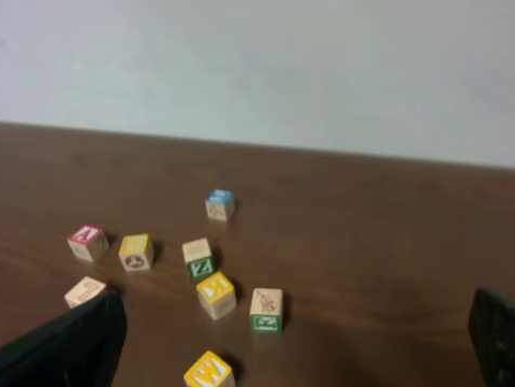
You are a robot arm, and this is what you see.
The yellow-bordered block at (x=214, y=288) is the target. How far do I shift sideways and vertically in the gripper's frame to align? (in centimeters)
Move 8.1 centimeters to the left and 16.9 centimeters down.

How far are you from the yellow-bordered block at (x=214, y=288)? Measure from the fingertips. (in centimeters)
It's 28.5 centimeters.

